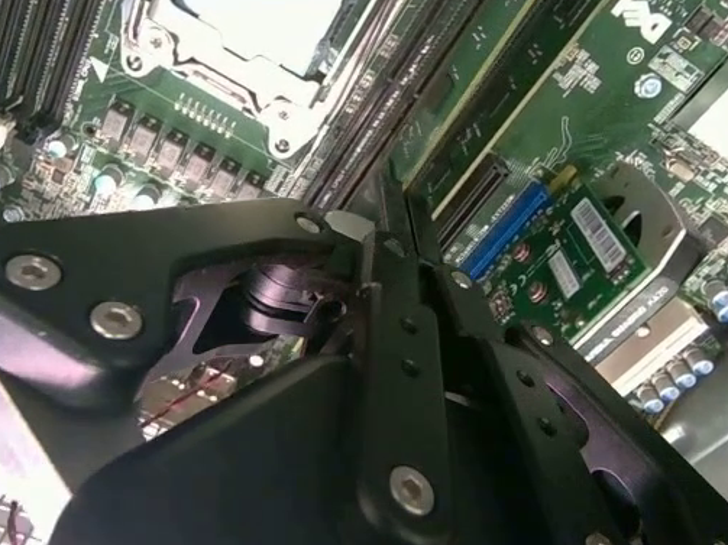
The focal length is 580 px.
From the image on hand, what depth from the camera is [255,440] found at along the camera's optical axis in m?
0.07

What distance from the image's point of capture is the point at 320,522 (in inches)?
2.53

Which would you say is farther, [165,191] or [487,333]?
[165,191]

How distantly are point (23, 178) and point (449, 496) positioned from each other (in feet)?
0.69

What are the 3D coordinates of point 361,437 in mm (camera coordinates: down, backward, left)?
(20, -69, 0)

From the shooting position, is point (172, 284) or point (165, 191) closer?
point (172, 284)

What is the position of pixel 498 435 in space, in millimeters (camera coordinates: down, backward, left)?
(24, -87, -20)

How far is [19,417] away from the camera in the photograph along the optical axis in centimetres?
6.6

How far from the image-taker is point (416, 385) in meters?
0.08

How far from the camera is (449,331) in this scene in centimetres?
11.3

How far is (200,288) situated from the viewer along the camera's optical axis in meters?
0.10

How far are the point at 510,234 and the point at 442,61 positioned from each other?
0.07m

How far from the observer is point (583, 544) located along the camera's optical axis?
69 mm

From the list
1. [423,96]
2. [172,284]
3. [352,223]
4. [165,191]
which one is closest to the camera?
[172,284]

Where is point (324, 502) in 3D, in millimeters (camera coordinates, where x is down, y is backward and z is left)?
(26, -67, 4)

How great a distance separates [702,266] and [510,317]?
0.315ft

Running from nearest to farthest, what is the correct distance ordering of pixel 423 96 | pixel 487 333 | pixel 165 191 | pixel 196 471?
1. pixel 196 471
2. pixel 487 333
3. pixel 423 96
4. pixel 165 191

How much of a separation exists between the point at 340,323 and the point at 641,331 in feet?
0.55

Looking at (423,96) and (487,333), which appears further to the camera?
(423,96)

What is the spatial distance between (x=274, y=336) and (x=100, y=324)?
4.3 centimetres

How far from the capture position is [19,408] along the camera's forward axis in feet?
0.22

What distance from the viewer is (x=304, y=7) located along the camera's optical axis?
169mm

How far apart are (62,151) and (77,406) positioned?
158mm
